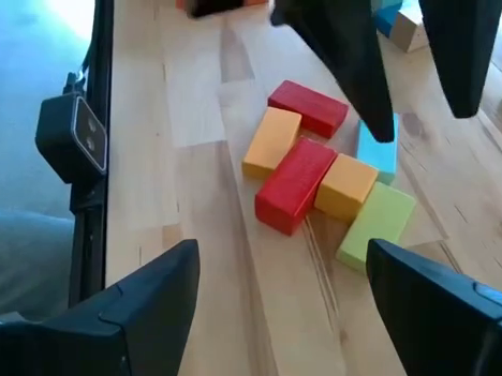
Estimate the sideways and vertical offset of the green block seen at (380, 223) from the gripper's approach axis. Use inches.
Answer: 2.7 inches right, then 1.6 inches down
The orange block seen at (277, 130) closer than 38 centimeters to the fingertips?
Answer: yes
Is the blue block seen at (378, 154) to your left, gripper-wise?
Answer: no
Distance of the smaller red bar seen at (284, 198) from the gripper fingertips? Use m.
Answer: 0.112 meters
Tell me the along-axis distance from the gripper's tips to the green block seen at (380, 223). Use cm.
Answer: 10.8 centimeters
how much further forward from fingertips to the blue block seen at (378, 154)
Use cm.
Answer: 15.1 centimeters
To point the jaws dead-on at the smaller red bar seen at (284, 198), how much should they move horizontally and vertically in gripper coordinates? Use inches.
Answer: 0.3 inches right, then 1.0 inches down
